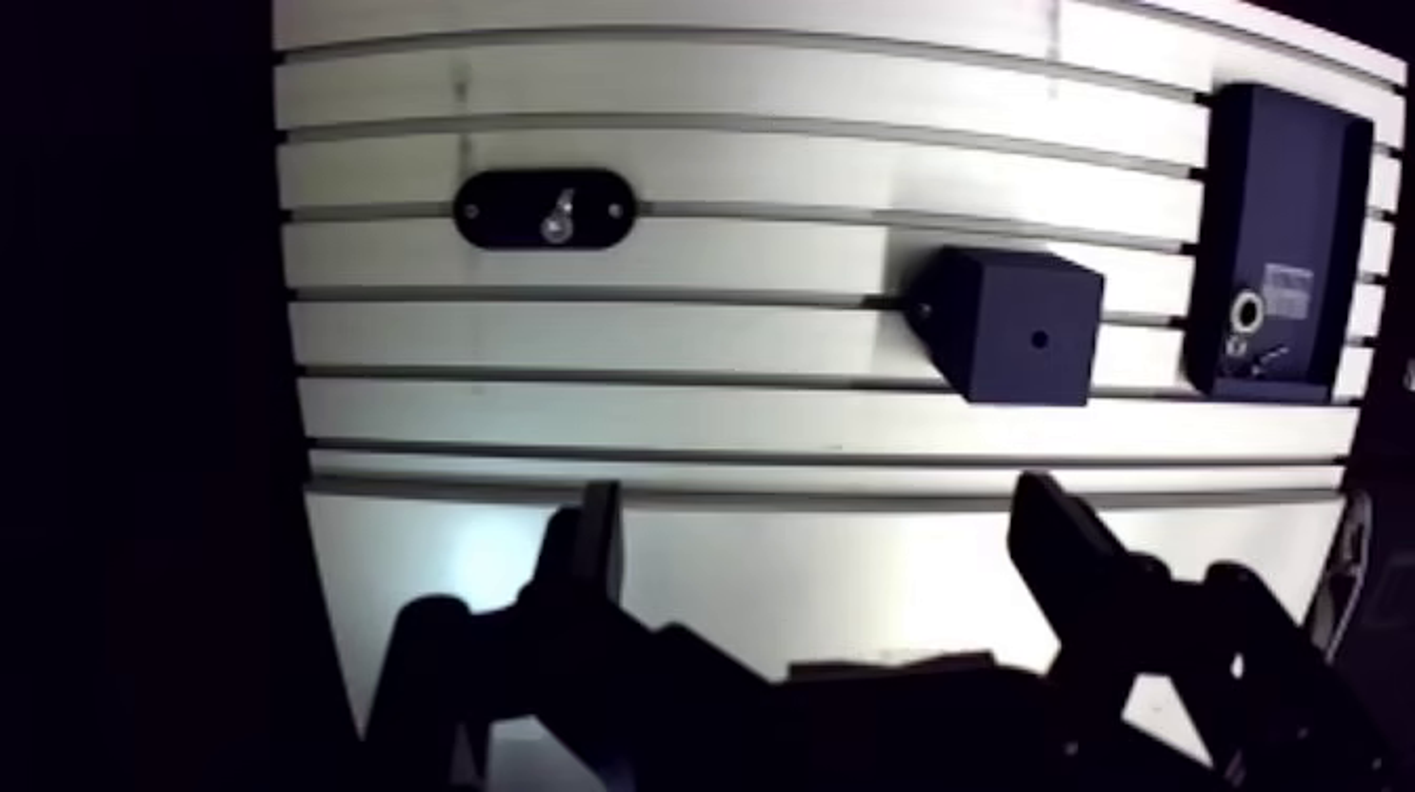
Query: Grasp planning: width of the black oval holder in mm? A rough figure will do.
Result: 45 millimetres
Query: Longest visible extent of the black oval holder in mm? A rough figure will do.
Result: 107 millimetres
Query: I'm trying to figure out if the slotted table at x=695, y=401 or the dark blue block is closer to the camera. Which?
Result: the dark blue block
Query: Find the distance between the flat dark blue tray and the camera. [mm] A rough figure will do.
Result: 426 millimetres
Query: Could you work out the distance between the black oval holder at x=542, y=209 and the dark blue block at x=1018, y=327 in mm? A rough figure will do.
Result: 265 millimetres
